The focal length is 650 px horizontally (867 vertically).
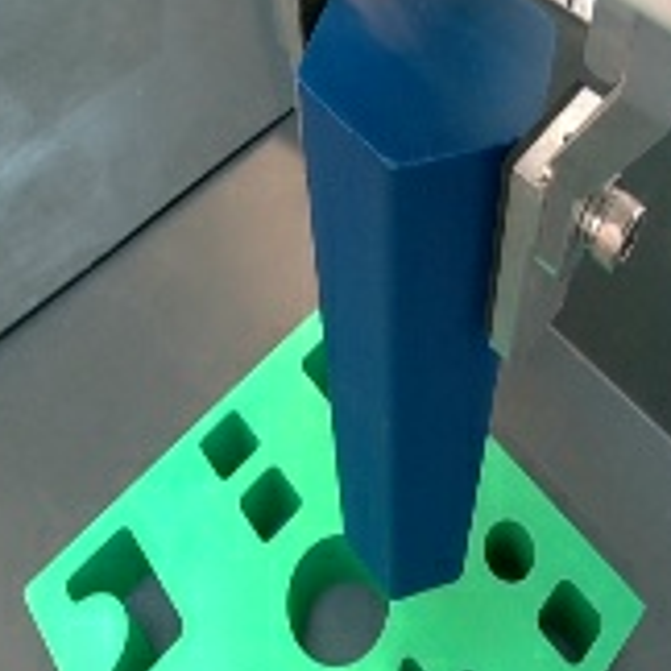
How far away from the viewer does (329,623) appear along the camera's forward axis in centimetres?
36.4

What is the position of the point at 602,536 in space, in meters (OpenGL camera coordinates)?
(0.162, -0.091, -0.376)

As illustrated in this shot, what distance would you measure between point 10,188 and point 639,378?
17.78 inches

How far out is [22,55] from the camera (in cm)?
48.3

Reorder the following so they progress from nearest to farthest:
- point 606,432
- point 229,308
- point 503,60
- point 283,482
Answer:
point 503,60, point 283,482, point 606,432, point 229,308

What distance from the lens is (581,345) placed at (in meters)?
0.435

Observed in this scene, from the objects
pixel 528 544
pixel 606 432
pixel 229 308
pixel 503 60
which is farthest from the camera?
pixel 229 308

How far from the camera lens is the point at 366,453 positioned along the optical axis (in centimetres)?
17.9

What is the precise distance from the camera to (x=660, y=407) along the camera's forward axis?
40.0 cm

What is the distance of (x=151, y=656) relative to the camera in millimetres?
361

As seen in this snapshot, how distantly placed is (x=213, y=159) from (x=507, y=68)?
45.5 centimetres

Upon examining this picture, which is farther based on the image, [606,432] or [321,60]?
[606,432]

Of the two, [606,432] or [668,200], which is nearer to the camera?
[668,200]

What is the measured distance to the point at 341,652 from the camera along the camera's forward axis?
35.6 centimetres

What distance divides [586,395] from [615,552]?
0.085m

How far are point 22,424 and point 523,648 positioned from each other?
34.4 centimetres

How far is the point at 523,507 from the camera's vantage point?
340 mm

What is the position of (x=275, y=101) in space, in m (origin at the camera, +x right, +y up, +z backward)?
(-0.052, 0.154, -0.579)

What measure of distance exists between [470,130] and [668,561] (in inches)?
12.92

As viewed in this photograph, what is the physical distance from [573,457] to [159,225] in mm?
342

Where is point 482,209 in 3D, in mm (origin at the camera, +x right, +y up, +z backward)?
(29, 18, -125)

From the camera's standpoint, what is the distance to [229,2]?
0.554m

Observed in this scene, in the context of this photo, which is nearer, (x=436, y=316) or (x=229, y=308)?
(x=436, y=316)
